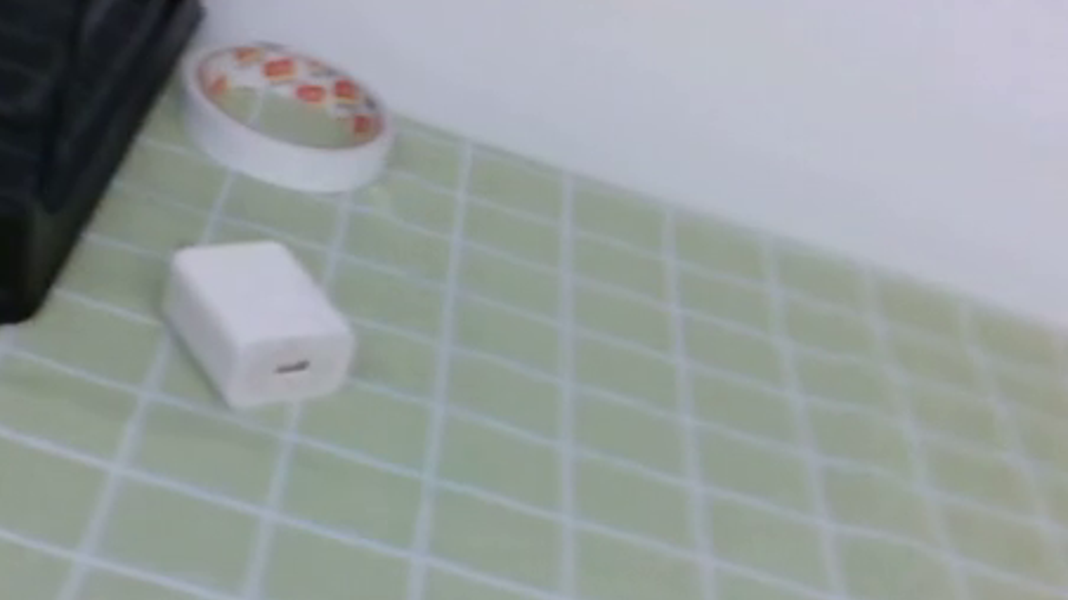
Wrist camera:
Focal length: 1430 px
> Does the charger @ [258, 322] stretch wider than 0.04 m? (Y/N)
Y
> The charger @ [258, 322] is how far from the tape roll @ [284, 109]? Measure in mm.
214 mm
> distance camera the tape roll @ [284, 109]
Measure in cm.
66.1 cm
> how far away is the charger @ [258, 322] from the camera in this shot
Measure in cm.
48.3 cm
